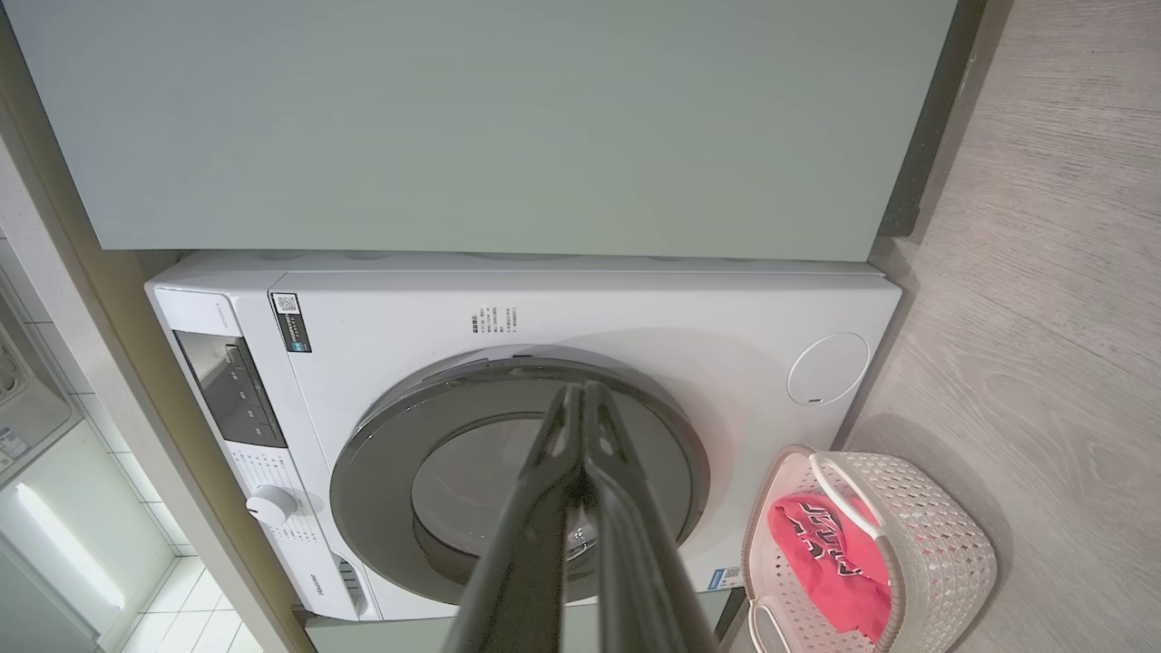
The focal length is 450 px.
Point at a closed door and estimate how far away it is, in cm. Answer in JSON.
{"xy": [466, 484], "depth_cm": 61.8}
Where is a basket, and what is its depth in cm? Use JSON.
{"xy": [944, 545], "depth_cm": 43.0}
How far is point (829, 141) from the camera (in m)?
0.441
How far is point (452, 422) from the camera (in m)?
0.523
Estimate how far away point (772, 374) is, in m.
0.569
